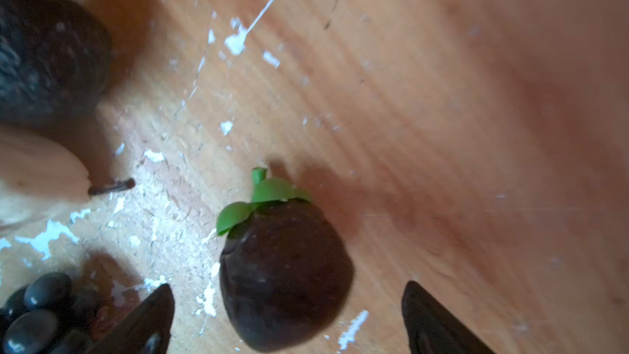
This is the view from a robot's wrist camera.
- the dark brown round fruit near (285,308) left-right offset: 0.2 cm left
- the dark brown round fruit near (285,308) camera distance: 8.7 cm
